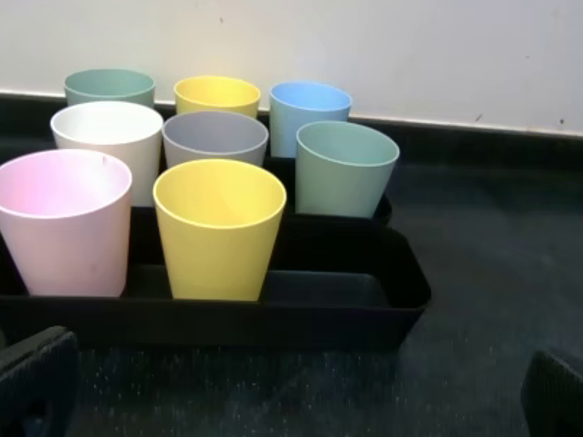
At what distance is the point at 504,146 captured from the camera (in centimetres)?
53.9

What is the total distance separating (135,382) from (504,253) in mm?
321

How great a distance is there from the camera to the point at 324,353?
294mm

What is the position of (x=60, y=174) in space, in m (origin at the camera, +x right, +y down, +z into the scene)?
(-0.146, -0.028, 0.291)

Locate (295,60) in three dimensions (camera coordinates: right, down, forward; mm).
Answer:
(4, -160, 474)

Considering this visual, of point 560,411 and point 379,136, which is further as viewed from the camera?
point 379,136

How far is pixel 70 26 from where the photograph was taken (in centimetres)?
44.5

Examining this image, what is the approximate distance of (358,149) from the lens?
1.300 feet

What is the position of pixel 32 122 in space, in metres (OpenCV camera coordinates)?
(-0.274, -0.102, 0.486)

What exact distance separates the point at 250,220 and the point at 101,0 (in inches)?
11.41

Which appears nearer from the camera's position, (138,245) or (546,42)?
(138,245)

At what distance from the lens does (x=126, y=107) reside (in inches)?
14.09

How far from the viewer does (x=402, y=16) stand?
453 mm

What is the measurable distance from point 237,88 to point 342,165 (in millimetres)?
172

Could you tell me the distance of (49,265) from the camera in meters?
0.254

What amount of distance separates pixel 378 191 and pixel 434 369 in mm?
130

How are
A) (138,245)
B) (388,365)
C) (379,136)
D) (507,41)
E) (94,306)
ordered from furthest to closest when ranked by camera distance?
(507,41) → (379,136) → (138,245) → (388,365) → (94,306)

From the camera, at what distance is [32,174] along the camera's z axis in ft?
0.915

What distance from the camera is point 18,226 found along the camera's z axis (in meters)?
0.238

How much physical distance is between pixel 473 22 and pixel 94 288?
1.369 ft

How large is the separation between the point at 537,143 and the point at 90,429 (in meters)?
0.527

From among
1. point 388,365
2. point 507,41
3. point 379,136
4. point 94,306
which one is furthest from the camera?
point 507,41

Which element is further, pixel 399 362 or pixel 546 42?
pixel 546 42
